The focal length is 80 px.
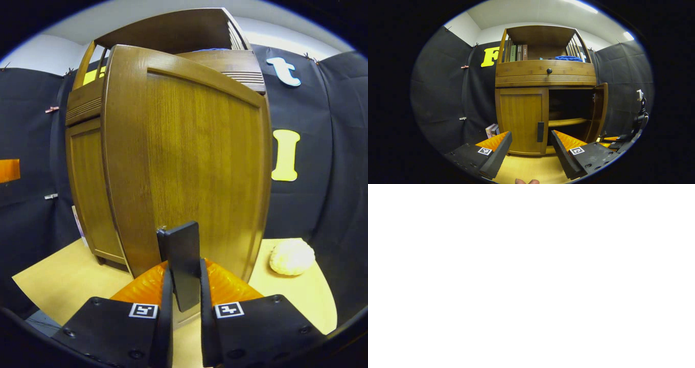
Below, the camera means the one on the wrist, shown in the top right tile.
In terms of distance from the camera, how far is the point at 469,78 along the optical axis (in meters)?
0.784

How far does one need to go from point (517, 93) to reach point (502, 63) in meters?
0.208

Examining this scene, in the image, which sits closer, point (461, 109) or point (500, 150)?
point (500, 150)

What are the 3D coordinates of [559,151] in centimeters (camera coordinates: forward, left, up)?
(8.0, -3.8, -8.9)

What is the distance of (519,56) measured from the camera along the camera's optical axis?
23.63 inches

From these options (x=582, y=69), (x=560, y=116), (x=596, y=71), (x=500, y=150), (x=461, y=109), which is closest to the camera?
(x=500, y=150)

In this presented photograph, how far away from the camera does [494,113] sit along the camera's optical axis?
844 mm

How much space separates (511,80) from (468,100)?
0.803 m

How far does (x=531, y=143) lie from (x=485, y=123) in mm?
728

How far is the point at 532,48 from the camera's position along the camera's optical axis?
753mm

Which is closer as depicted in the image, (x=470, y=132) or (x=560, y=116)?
(x=560, y=116)

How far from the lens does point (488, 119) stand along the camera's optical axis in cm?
84.7

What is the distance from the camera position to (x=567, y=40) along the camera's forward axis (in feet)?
1.891

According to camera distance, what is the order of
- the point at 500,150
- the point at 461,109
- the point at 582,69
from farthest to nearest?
the point at 461,109 → the point at 582,69 → the point at 500,150

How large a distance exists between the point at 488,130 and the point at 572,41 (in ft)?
3.772

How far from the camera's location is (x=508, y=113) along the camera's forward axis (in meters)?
0.405

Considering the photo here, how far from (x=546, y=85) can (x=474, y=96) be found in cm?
87.6

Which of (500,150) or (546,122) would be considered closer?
(500,150)

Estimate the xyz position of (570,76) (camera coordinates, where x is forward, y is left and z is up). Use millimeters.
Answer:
(361, -192, 97)

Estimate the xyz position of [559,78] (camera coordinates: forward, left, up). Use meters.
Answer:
(0.367, -0.135, 0.081)

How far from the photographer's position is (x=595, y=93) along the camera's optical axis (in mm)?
333

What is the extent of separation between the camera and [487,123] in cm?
85.1

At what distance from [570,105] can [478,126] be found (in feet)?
3.672
